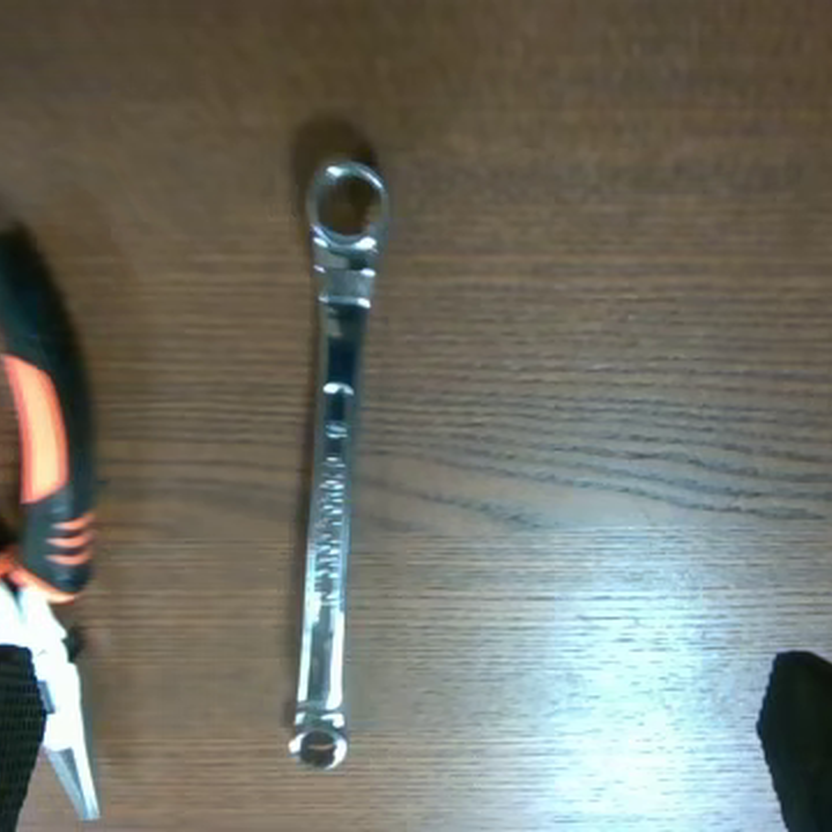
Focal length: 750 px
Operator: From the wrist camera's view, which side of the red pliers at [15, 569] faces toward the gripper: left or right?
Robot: Right
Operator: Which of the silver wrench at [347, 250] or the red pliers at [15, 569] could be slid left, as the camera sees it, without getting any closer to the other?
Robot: The red pliers
